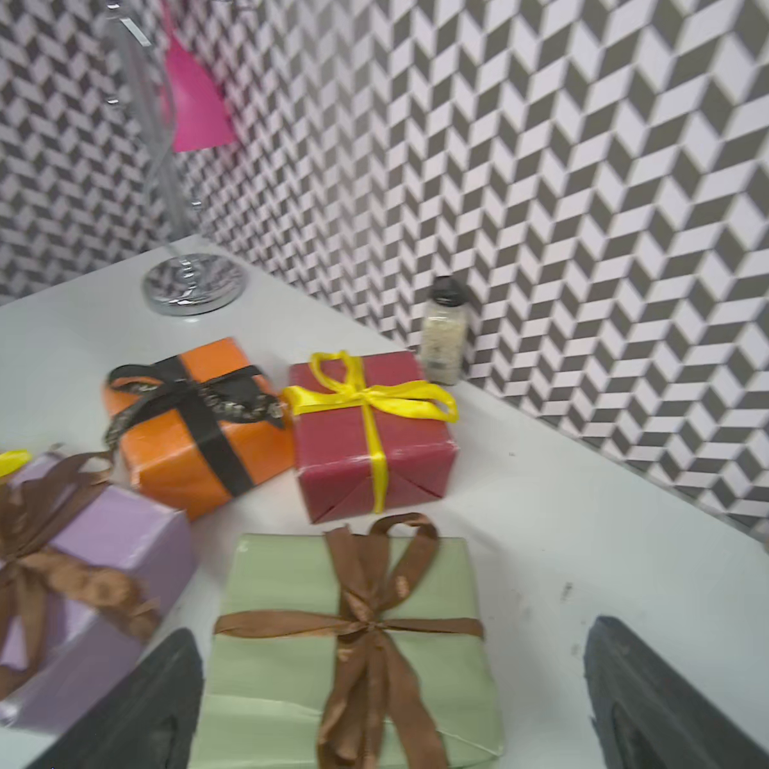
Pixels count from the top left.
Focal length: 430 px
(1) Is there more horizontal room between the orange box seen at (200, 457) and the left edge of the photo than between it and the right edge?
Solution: No.
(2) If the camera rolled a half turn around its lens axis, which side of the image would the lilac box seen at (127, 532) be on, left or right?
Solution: Right.
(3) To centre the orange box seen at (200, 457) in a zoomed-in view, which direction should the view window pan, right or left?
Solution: Left.
